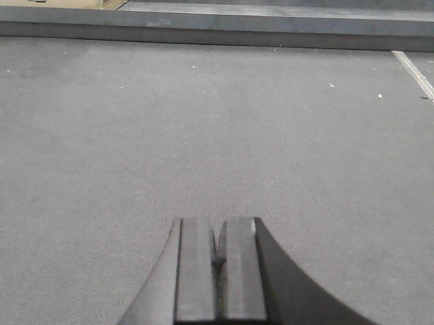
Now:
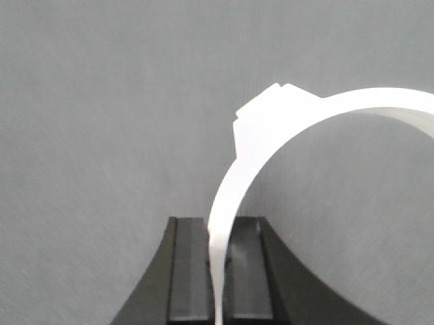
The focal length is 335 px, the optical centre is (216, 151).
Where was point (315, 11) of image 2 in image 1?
[271, 134]
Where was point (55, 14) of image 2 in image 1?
[47, 138]
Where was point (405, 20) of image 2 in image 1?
[346, 141]
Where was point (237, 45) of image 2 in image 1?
[206, 161]
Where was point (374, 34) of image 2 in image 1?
[321, 152]
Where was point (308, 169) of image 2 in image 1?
hidden
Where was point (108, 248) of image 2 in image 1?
out of view
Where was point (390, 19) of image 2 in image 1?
[333, 140]
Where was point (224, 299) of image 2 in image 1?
on the gripper
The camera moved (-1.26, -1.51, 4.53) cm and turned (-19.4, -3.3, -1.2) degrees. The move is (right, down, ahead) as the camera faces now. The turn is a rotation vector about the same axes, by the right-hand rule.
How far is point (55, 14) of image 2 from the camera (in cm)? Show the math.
Match in image 1: (47, 138)
Lens distortion: small
Corrected for the turn = (47, 138) rotated by (19.4, 3.3, 1.2) degrees = (61, 17)
Parallax in x = 61 - 55 = 6 px, too small to triangulate
Depth by eye ~ 51.7 cm
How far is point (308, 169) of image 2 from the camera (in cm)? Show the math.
Match in image 1: hidden, so can't triangulate
Depth by eye ~ 35.4 cm
